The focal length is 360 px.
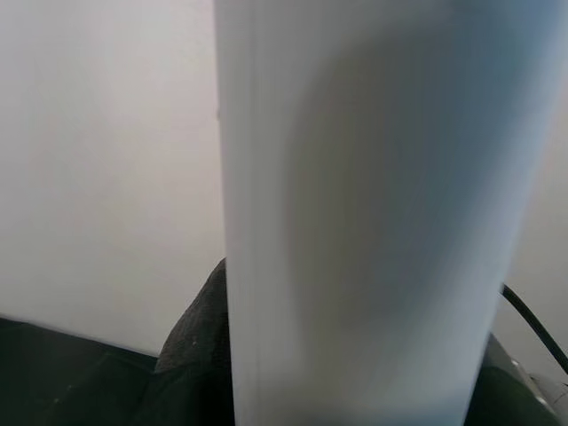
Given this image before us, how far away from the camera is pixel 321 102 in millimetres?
61

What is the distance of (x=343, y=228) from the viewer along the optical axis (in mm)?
64

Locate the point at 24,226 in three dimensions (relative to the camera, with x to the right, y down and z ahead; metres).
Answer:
(-0.285, 0.015, 0.388)

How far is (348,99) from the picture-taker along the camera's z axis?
0.199 feet

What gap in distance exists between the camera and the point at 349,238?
64mm

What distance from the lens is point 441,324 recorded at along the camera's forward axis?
6.7 cm

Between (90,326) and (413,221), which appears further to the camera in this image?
(90,326)

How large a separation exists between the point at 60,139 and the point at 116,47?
4.26 inches

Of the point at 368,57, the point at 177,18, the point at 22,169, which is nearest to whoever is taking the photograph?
the point at 368,57

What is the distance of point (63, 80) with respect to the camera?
305 millimetres

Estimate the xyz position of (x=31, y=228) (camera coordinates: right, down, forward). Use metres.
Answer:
(-0.276, 0.017, 0.388)

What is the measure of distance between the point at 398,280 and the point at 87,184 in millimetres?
358

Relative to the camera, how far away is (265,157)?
0.07m

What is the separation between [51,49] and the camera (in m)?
0.30

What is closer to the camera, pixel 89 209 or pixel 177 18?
pixel 177 18

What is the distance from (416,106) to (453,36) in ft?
0.04

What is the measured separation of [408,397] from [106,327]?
444mm

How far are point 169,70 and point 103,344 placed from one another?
13.47 inches

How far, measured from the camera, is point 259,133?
6.4 cm

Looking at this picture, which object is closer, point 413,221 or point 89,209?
point 413,221

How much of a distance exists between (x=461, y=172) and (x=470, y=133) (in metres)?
0.01

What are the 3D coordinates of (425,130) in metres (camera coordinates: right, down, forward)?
(0.023, -0.014, 0.062)

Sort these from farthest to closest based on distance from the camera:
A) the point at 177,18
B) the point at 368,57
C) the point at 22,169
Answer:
1. the point at 22,169
2. the point at 177,18
3. the point at 368,57
